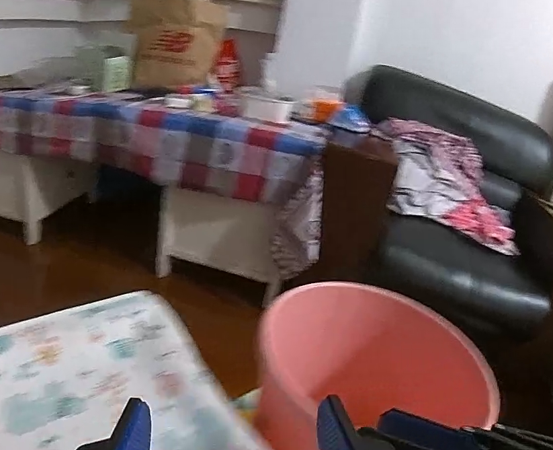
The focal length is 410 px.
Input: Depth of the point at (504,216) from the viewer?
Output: 1.29 m.
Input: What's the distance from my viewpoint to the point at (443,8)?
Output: 1.39 m.
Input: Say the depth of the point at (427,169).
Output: 1.24 m.
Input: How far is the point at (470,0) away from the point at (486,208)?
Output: 0.87 m.
